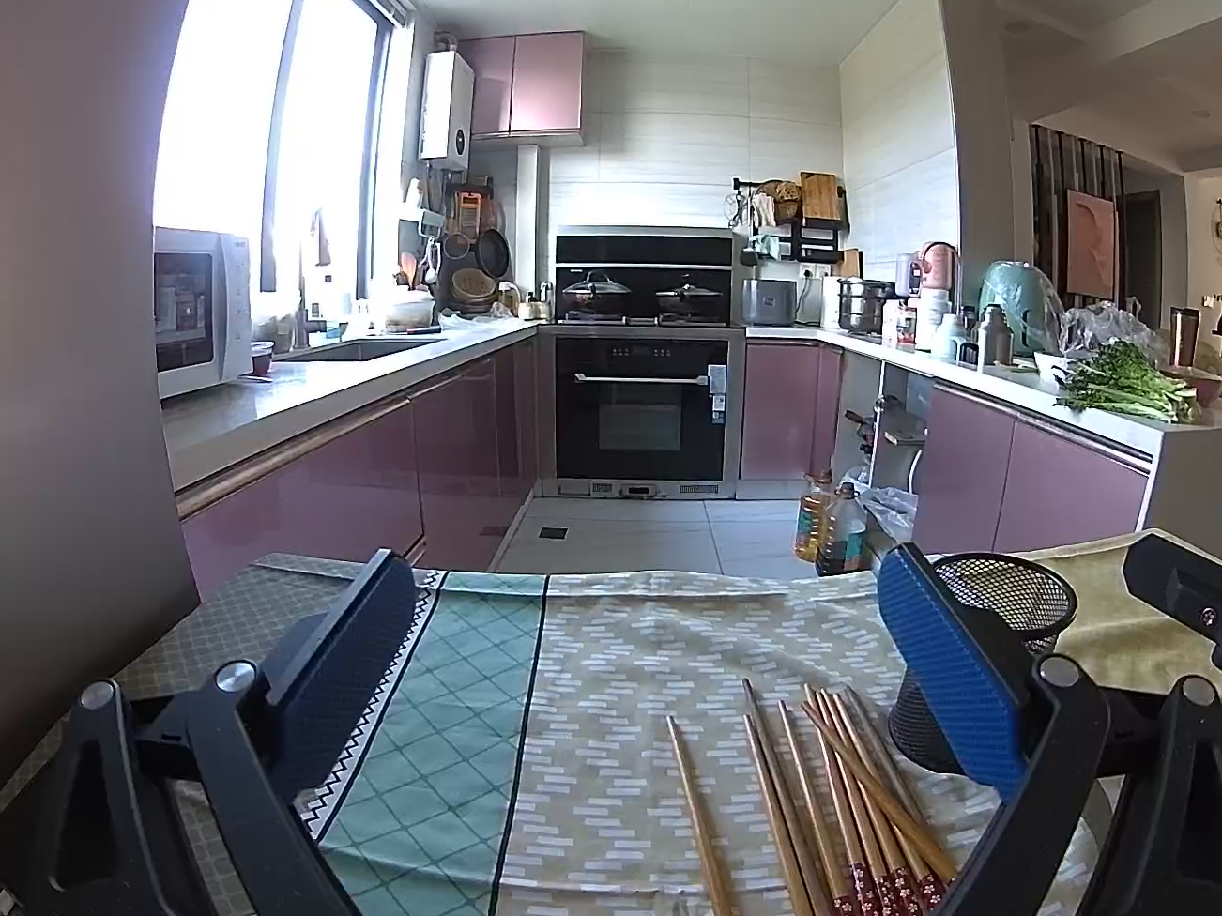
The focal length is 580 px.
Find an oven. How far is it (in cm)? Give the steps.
Location: (642, 411)
Edges: (639, 496), (642, 326)
Apparent size = √((642 − 639)² + (496 − 326)²) = 170 px
Actual size ≈ 75.6 cm
Depth = focal length × actual size / apparent size = 580 × 75.6 / 170 = 257.9 cm
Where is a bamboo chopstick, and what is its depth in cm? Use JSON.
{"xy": [778, 817], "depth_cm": 20.7}
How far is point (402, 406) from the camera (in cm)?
107.1
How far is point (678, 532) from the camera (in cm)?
224.8
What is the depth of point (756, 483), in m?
2.573
